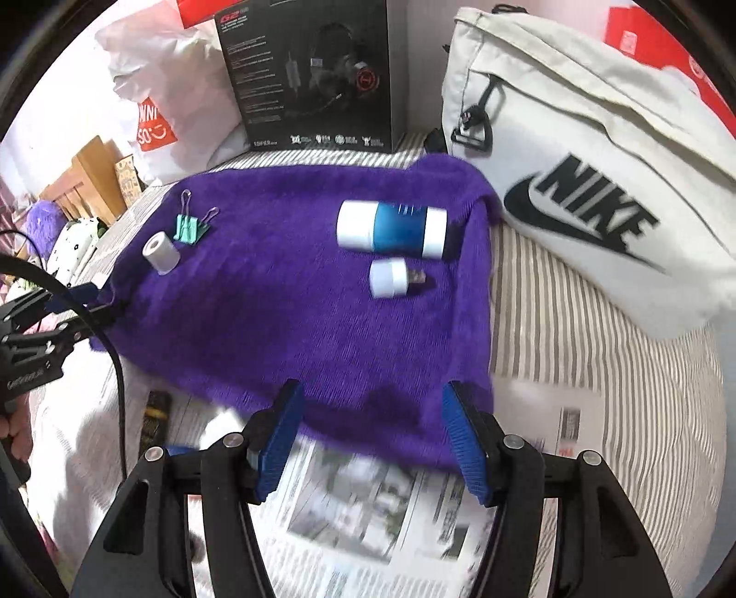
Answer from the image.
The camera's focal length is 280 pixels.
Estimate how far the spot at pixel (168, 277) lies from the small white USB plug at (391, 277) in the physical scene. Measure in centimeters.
21.4 centimeters

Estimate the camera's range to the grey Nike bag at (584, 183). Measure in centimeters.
About 13.9 centimeters.

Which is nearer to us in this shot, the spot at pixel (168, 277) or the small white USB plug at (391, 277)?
The small white USB plug at (391, 277) is closer.

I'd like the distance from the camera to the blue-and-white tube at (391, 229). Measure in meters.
The blue-and-white tube at (391, 229) sits about 0.183 meters away.

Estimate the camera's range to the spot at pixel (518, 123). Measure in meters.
Its depth is about 0.150 meters.

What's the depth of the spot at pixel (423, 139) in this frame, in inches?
12.7 inches from the camera.

